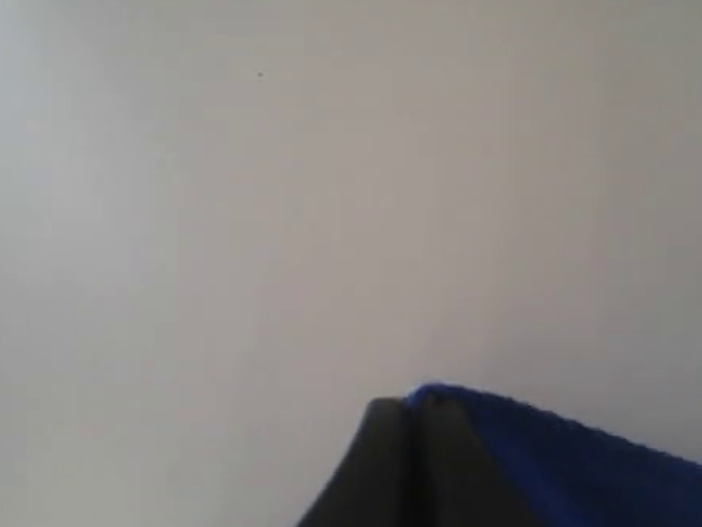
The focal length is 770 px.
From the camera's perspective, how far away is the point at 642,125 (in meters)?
0.231

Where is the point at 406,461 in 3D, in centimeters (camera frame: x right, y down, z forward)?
(0.7, 2.4, 9.5)

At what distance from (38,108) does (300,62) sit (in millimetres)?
78

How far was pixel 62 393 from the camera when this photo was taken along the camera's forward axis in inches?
7.82

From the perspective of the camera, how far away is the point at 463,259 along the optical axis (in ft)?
0.699

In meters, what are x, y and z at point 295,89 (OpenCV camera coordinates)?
(-0.017, -0.053, 0.239)

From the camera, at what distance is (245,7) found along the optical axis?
25.2 cm

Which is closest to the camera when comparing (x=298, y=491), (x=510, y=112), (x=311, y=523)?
(x=311, y=523)

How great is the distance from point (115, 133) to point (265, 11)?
0.062m

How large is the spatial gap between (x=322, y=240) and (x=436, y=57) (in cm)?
7.3

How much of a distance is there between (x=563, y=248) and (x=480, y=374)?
0.147ft

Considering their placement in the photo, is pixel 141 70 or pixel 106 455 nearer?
pixel 106 455

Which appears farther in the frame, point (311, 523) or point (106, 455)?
point (106, 455)

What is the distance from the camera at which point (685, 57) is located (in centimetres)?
24.1

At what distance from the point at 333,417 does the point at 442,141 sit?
0.290 ft

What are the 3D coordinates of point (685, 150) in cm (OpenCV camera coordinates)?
(10.0, -3.4, 22.7)

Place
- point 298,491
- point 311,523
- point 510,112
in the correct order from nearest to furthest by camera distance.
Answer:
1. point 311,523
2. point 298,491
3. point 510,112

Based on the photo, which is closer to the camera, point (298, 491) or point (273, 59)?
point (298, 491)

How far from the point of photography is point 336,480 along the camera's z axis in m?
0.091

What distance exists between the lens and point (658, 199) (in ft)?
0.722

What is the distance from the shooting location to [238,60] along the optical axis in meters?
0.243

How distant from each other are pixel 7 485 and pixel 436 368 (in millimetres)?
105

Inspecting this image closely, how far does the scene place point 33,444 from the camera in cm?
19.3
